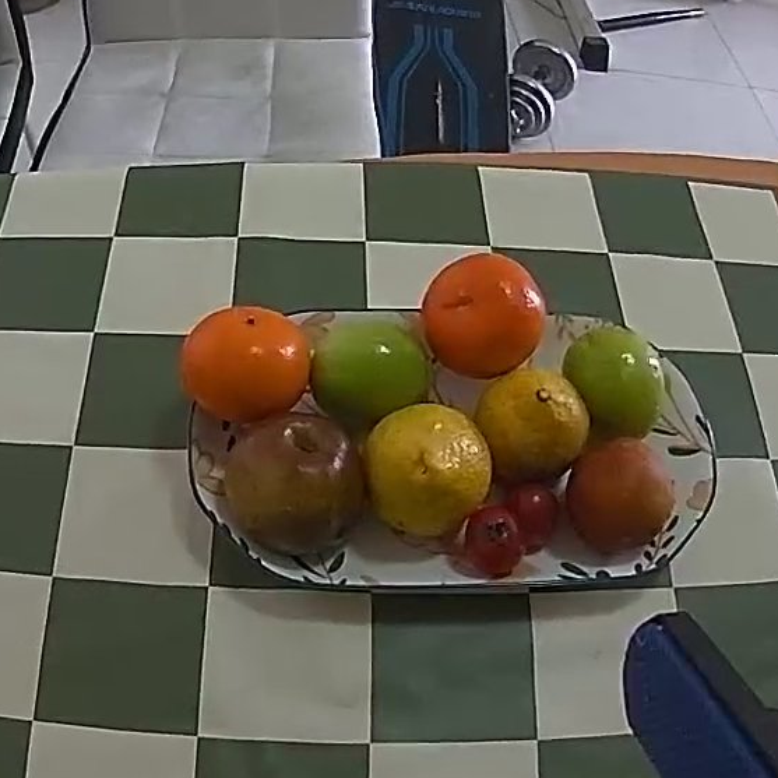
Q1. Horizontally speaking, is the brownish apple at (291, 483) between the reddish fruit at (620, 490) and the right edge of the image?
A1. no

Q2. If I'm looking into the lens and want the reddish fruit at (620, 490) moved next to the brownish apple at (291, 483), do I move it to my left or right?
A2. right

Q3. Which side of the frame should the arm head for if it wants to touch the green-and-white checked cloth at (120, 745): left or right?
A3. left

